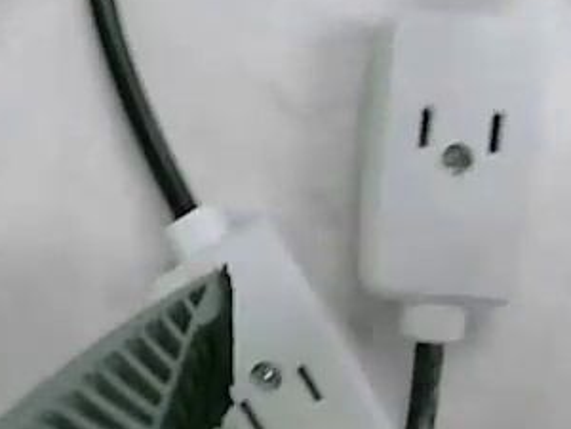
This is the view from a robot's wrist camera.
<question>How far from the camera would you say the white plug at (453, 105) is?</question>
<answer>It's 14.2 cm away.</answer>
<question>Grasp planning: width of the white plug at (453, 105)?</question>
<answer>Maybe 2.7 cm.</answer>
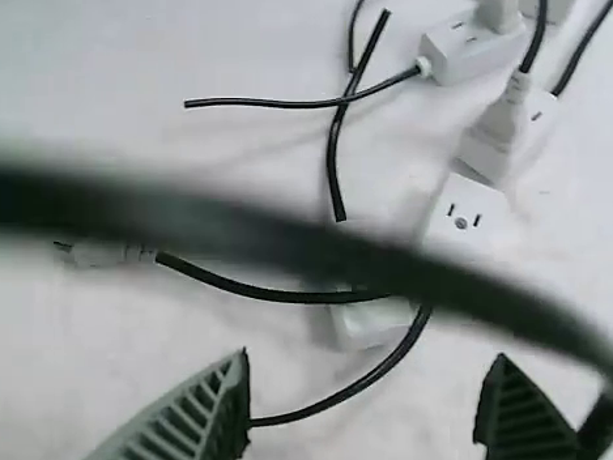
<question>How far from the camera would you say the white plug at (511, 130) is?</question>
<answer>It's 25.1 cm away.</answer>
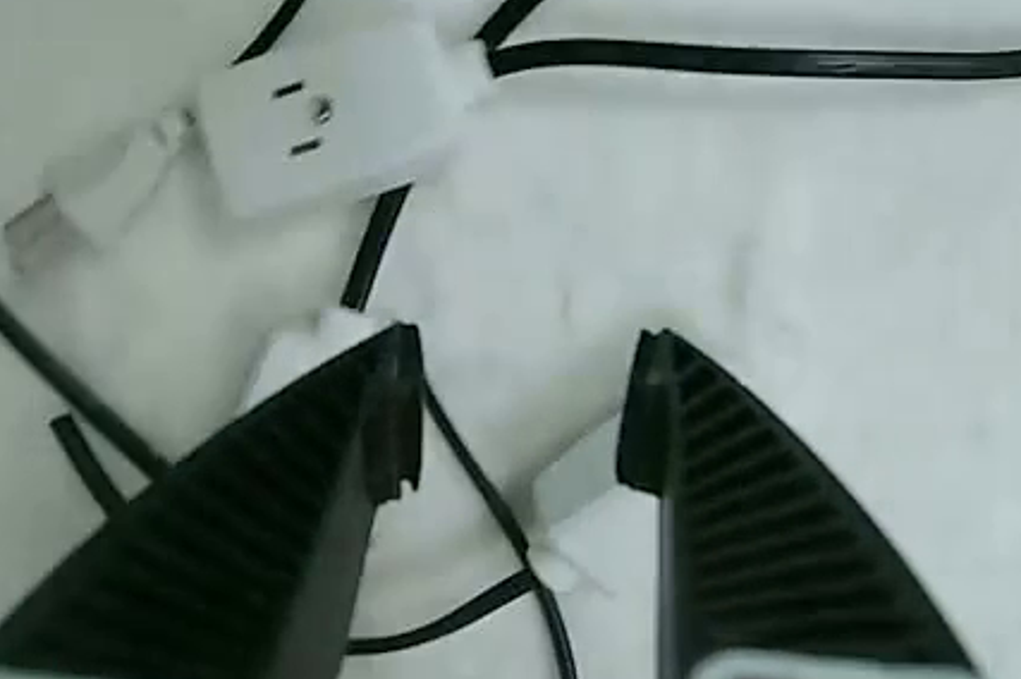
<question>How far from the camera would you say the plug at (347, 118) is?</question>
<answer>It's 22.0 cm away.</answer>
